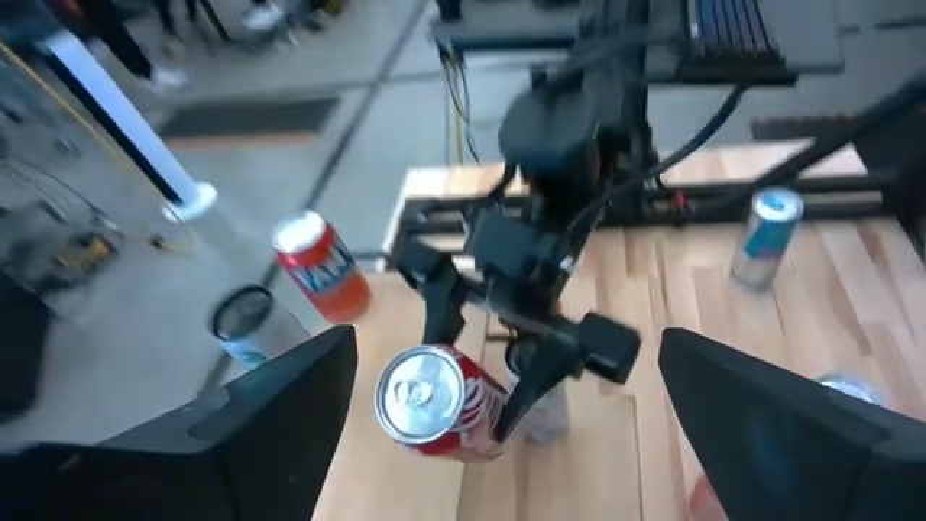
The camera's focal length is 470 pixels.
### how much further does the gripper need to advance to be level with the Coke can at pixel 442,398
Report lengths in inches.
~5 inches.

### Does the Coke can at pixel 442,398 appear on the left or right relative to the tool tip?
Left.

